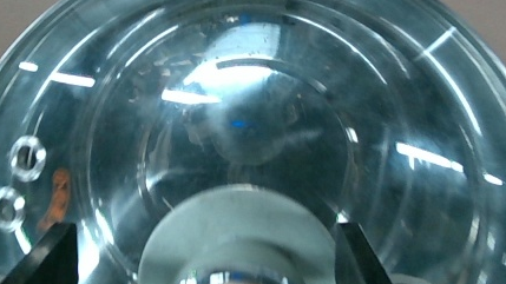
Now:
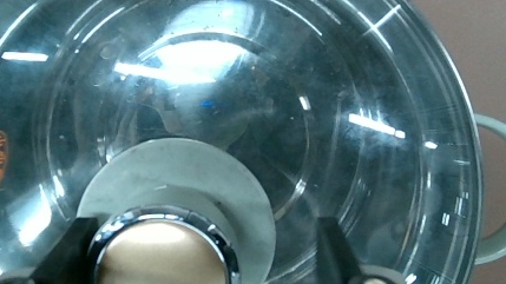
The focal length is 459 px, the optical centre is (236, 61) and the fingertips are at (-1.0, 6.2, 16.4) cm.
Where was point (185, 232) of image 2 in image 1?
out of view
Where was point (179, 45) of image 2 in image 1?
[224, 70]
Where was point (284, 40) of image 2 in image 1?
[330, 66]
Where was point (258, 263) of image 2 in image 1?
out of view
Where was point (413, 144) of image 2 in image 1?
[470, 177]
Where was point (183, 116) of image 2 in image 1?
[224, 140]
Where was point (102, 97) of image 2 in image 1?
[143, 120]
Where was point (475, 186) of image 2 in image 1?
out of view
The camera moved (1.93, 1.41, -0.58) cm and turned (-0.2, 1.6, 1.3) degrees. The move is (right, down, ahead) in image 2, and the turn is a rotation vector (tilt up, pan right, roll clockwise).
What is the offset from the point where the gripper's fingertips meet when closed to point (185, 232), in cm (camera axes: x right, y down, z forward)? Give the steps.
Match in image 1: out of view, so can't triangulate
Depth: about 12.8 cm
Right of the camera = (x - centre x) * depth / focal length = (185 - 236) * 12.8 / 459 = -1.4 cm
Down from the camera = (y - centre y) * depth / focal length = (232 - 61) * 12.8 / 459 = 4.8 cm
Offset = (right, down, depth) - fingertips = (-1.4, 4.8, 12.8) - (-1.0, 6.2, 16.4) = (-0.4, -1.4, -3.6) cm
Between the fingers? maybe
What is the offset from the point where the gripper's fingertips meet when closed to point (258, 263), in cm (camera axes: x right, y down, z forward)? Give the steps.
Match in image 1: out of view, so can't triangulate
Depth: about 15.3 cm
Right of the camera = (x - centre x) * depth / focal length = (258 - 236) * 15.3 / 459 = 0.7 cm
Down from the camera = (y - centre y) * depth / focal length = (263 - 61) * 15.3 / 459 = 6.7 cm
Offset = (right, down, depth) - fingertips = (0.7, 6.7, 15.3) - (-1.0, 6.2, 16.4) = (1.7, 0.5, -1.1) cm
Between the fingers? yes
